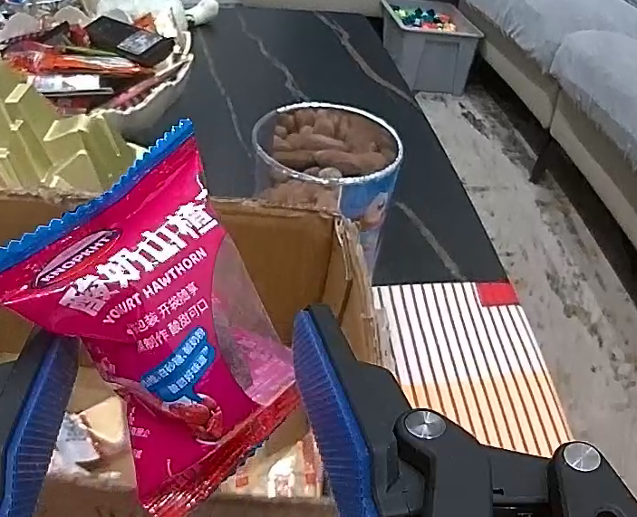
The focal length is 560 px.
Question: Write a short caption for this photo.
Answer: Gripper holding a pink snack packet

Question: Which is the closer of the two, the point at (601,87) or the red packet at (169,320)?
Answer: the red packet at (169,320)

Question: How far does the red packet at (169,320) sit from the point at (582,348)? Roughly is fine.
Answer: 1031 millimetres

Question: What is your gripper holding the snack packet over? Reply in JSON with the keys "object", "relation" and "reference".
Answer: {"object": "snack packet", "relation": "over", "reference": "open cardboard box"}

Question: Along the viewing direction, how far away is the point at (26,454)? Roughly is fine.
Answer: 73 millimetres

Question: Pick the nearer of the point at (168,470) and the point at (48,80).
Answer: the point at (168,470)

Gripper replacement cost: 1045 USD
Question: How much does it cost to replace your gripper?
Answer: Replacing the gripper costs 1045 USD.

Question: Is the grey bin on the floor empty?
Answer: No, it isn't.

